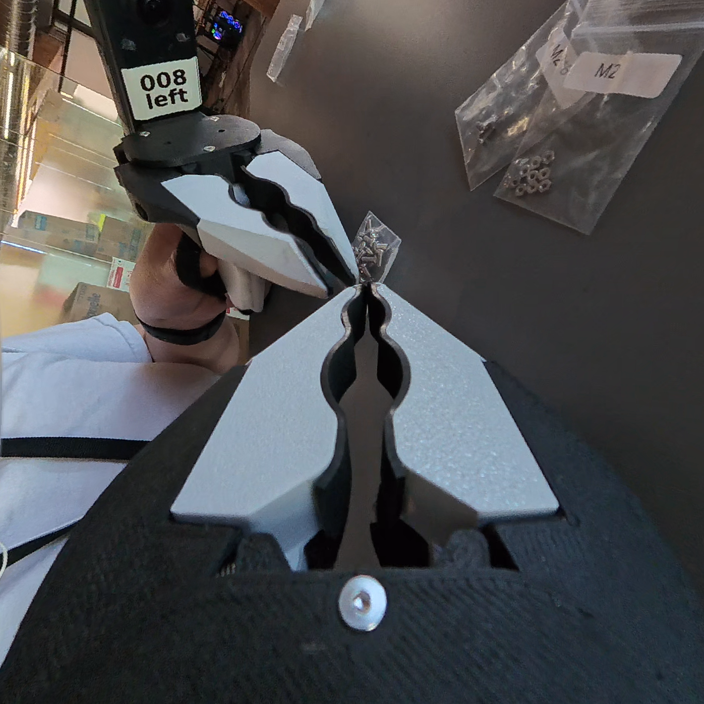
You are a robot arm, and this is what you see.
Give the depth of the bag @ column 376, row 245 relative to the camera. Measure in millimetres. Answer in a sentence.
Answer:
In this image, the depth of the bag @ column 376, row 245 is roughly 191 mm.
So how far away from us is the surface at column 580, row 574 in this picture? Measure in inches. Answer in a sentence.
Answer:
The distance from the camera to the surface at column 580, row 574 is 2.3 in.
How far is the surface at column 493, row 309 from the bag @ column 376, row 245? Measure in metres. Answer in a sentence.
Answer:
The surface at column 493, row 309 and the bag @ column 376, row 245 are 0.080 m apart.
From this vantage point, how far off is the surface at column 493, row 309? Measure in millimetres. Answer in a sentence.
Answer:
The distance from the camera to the surface at column 493, row 309 is 129 mm.
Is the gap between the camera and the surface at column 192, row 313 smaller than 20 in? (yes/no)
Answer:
Yes.
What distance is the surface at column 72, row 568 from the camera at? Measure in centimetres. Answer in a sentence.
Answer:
The surface at column 72, row 568 is at a depth of 6.2 cm.
